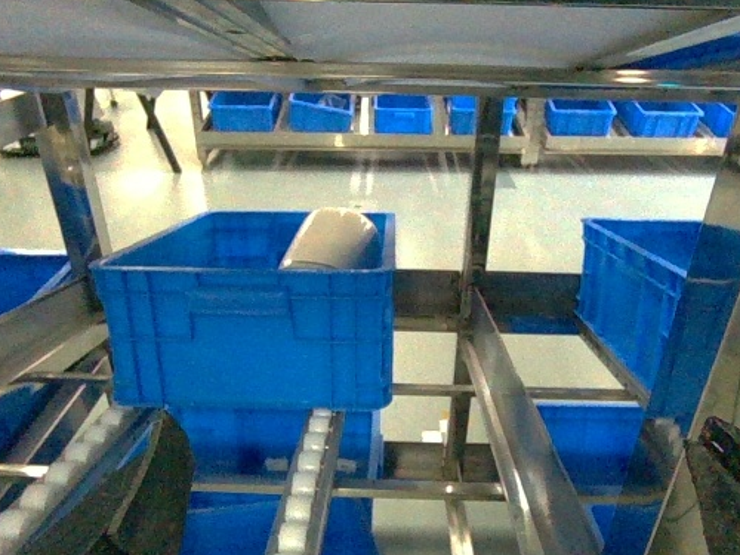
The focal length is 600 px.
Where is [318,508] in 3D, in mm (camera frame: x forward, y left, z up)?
(523, 46, -207)

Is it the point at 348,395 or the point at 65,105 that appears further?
the point at 65,105

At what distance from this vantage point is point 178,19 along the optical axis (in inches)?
10.80

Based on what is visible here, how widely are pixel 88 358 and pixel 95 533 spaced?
994 mm

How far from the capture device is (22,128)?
3.025 ft

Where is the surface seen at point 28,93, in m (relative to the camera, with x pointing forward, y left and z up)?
(0.927, 0.511, 0.275)

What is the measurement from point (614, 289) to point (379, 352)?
0.411 m

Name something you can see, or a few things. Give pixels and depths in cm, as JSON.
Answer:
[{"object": "steel divider", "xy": [527, 463], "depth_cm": 58.7}]

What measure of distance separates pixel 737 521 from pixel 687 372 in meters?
0.172

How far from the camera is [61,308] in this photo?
969mm

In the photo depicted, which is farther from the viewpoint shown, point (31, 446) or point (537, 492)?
point (31, 446)

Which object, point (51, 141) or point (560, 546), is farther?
point (51, 141)

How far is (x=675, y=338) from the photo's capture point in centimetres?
25.1

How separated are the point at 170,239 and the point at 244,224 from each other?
7.12 inches

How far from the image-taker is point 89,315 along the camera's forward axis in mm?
1037

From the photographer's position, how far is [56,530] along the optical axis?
0.077 metres

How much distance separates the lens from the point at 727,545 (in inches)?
3.34

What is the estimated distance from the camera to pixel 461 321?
1.031 m
